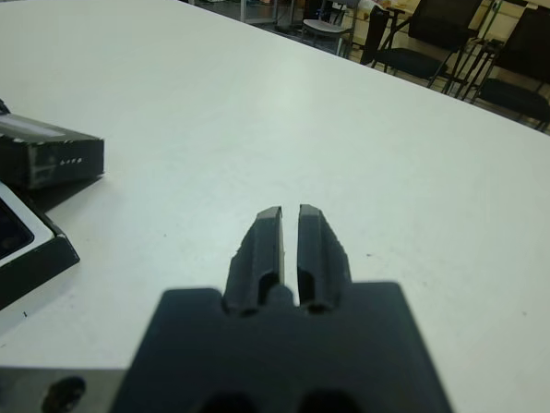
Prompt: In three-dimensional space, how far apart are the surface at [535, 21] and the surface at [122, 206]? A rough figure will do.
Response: 3073 mm

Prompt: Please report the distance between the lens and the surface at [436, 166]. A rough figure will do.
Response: 284 mm

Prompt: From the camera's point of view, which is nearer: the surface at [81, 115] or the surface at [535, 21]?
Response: the surface at [81, 115]

